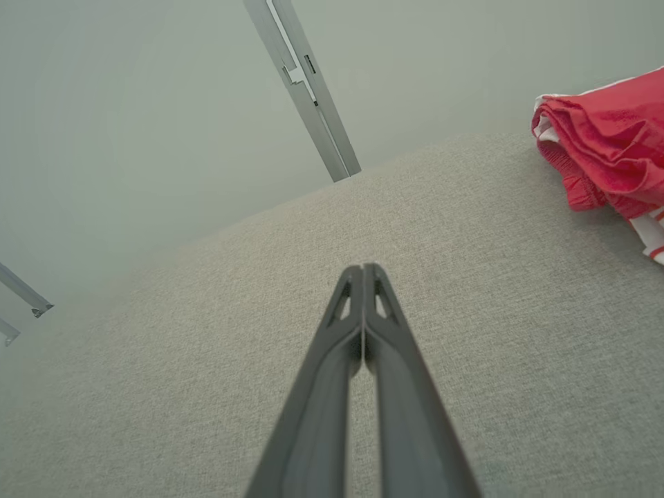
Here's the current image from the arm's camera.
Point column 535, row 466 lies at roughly 143 mm from the camera.
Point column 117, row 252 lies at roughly 866 mm from the camera.
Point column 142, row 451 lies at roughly 243 mm from the camera.
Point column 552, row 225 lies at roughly 237 mm from the camera.
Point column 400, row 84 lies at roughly 607 mm from the camera.
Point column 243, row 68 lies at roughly 601 mm from the camera.
